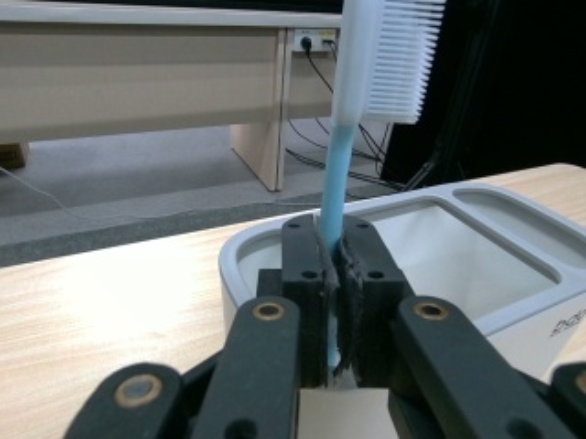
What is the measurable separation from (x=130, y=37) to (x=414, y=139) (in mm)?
1017

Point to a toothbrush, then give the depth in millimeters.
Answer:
[381, 63], 90 millimeters

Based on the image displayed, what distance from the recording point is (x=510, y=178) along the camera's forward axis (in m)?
0.50

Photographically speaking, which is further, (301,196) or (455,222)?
(301,196)

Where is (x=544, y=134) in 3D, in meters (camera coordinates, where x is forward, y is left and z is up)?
(1.184, -0.756, 0.256)

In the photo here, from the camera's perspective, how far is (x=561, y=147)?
1.15 meters

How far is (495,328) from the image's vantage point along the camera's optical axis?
11.6 centimetres

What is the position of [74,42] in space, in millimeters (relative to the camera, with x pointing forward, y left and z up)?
(1194, 661, 535)

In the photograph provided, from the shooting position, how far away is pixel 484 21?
117.7 cm

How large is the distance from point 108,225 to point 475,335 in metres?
1.61

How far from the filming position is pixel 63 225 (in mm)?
1478

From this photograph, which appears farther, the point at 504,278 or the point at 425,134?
the point at 425,134

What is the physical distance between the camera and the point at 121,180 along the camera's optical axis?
1.82 meters

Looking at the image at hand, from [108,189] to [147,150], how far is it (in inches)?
17.40

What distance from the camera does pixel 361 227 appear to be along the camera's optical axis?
0.11 meters

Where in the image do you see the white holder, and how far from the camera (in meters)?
(493, 249), 0.166 meters

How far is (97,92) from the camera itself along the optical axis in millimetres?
1298

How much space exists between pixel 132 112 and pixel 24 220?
23.58 inches

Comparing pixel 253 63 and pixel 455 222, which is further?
pixel 253 63
